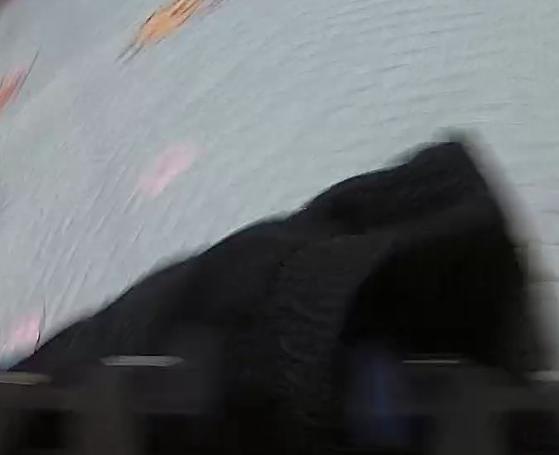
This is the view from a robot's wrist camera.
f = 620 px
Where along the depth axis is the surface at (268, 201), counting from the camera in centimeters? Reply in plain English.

Its depth is about 32.6 centimeters.

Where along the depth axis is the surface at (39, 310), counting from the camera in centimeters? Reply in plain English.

Its depth is about 36.3 centimeters.

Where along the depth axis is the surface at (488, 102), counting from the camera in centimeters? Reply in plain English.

Its depth is about 29.4 centimeters.

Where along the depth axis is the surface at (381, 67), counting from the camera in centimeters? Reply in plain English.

Its depth is about 35.2 centimeters.

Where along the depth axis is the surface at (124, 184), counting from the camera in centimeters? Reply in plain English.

Its depth is about 40.5 centimeters.

